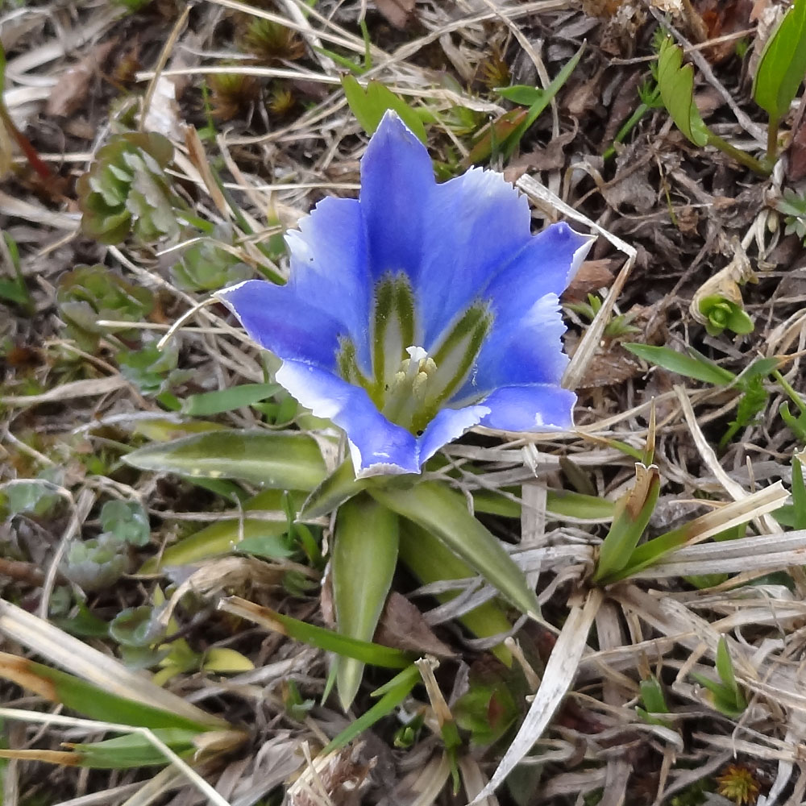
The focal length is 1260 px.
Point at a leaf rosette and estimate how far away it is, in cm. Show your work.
Position in the image: (130, 191)
Edges: (117, 243), (144, 132)
Span in pixels = sqrt((144 - 117)^2 + (243 - 132)^2) = 114 px
Actual span ≈ 1.5 cm
Distance = focal length * actual span / span in pixels = 1260 * 1.5 / 114 = 16.6 cm
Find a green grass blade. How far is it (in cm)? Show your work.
Position in the image: (317, 635)
Edges: (218, 603), (407, 664)
Span in pixels = sqrt((407 - 218)^2 + (664 - 603)^2) = 199 px
Actual span ≈ 2.2 cm
Distance = focal length * actual span / span in pixels = 1260 * 2.2 / 199 = 13.9 cm
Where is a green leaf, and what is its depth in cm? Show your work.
Position in the image: (360, 578)
Edges: (346, 708), (370, 497)
Span in pixels = sqrt((370 - 346)^2 + (708 - 497)^2) = 212 px
Actual span ≈ 2.5 cm
Distance = focal length * actual span / span in pixels = 1260 * 2.5 / 212 = 14.9 cm
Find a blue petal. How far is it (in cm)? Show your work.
Position in the image: (395, 197)
Edges: (395, 115), (395, 272)
Span in pixels = 272 - 115 = 157 px
Actual span ≈ 1.7 cm
Distance = focal length * actual span / span in pixels = 1260 * 1.7 / 157 = 13.6 cm
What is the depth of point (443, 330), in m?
0.146
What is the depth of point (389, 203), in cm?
13.5
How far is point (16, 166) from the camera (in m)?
0.186
